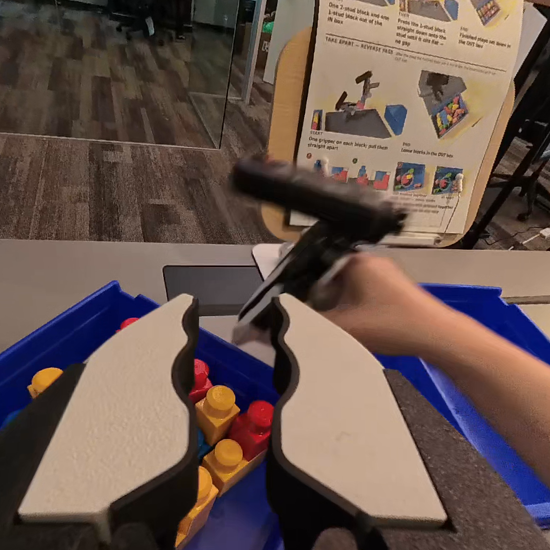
Relative to the camera, the surface at (211, 414) sits at a depth of 34 cm.
Between the surface at (180, 267) and the surface at (54, 510), the one that comes first in depth is the surface at (54, 510).
The camera's distance to the surface at (49, 398) comes out to 8 cm.
The surface at (510, 260) lies at roughly 94 cm from the camera.
The distance from the camera to the surface at (348, 505) is 6 cm.
Relative to the camera, the surface at (138, 511) sits at a depth of 6 cm.
From the surface at (54, 510) to the surface at (49, 398) it is 3 cm.
A string stretched from the surface at (211, 414) to the surface at (138, 511) would measure 30 cm.
